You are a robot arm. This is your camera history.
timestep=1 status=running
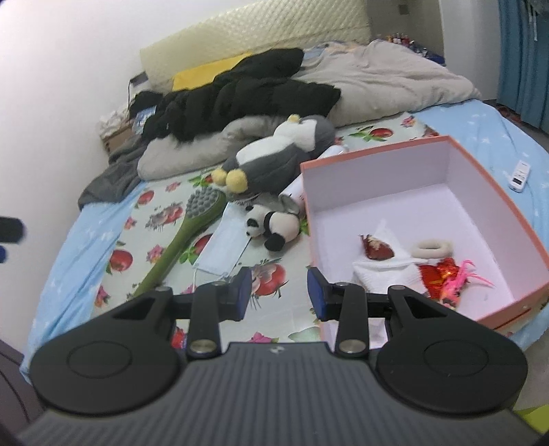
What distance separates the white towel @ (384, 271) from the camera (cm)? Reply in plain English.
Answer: 35.0 cm or so.
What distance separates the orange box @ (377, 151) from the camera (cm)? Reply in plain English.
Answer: Roughly 43.4 cm.
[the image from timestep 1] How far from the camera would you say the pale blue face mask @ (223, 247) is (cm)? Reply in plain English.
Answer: 51.8 cm or so.
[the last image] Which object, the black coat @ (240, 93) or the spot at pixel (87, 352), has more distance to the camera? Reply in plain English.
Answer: That would be the black coat @ (240, 93).
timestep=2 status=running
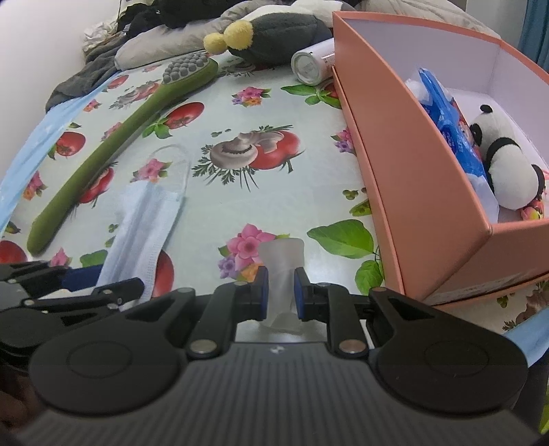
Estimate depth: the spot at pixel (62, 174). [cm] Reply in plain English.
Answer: Close to 31.3 cm.
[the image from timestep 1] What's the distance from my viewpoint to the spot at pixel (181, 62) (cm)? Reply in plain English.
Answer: The depth is 164.1 cm.
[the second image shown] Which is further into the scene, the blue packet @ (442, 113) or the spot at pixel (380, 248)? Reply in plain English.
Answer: My answer is the spot at pixel (380, 248).
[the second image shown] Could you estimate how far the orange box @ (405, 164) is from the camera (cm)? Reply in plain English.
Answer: I'd say 13.0 cm.
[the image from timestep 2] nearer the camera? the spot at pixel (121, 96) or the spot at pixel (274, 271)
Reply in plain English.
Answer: It looks like the spot at pixel (274, 271) is nearer.
